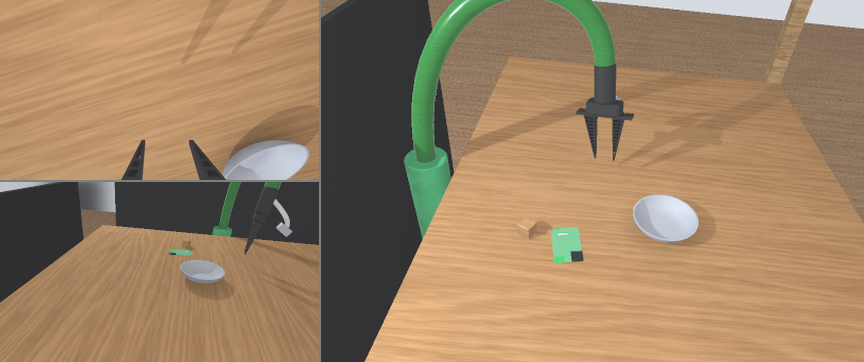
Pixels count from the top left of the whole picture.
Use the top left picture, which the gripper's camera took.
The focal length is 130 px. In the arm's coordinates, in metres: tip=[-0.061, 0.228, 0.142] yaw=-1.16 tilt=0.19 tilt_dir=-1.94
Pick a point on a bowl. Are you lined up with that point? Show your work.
Bowl: pixel (264, 165)
Going straight down, the gripper lands at: (158, 111)
Offset right in the picture ~ 0.194 m
Offset up in the picture ~ -0.131 m
Picture right, in the arm's axes = (cos(yaw), sin(yaw)) = (cos(-1.16), sin(-1.16)) = (0.399, -0.917)
Picture up, in the arm's axes = (-sin(yaw), cos(yaw)) = (0.917, 0.399)
Move = offset right * picture right + offset up * picture up = 0.194 * (0.399, -0.917) + (-0.131) * (0.917, 0.399) = (-0.043, -0.230) m
Target = tip + move = (-0.061, 0.228) + (-0.043, -0.230) = (-0.104, -0.002) m
Distance to move = sqrt((-0.043)**2 + (-0.230)**2) = 0.234 m
Lined up (within 0.02 m)? 0.234 >= 0.02, so no
